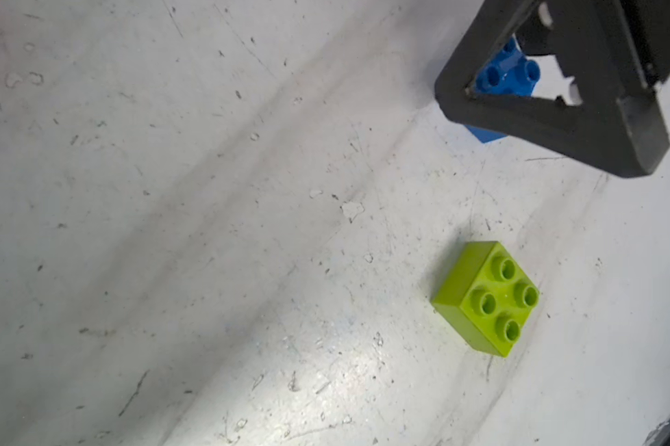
Query: Before the grasp: does the lime green brick seen at <488, 299> fit within a 5 centimetres grip aperture?
A. No B. Yes
Result: B
Query: What's the distance from my viewpoint to the lime green brick seen at <488, 299>?
A. 33.9 centimetres B. 17.8 centimetres
Result: B
